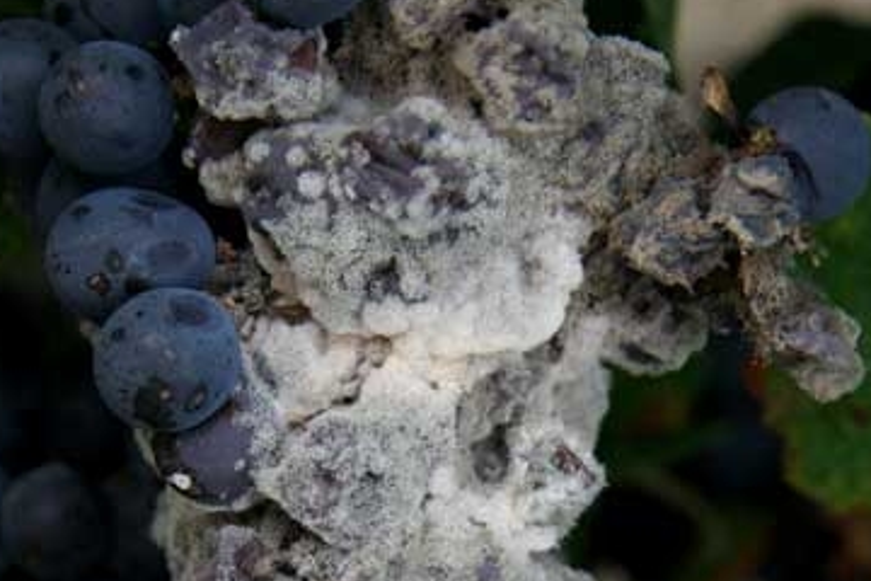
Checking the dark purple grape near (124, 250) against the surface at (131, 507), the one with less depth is the dark purple grape near (124, 250).
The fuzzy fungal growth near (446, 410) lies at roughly 30.3 cm from the camera.
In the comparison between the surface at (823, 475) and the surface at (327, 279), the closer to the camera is the surface at (327, 279).
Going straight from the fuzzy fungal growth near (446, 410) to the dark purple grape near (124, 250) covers 3.6 cm.
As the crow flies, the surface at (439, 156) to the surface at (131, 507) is 8.1 cm.
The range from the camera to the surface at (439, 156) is 29.3 cm.
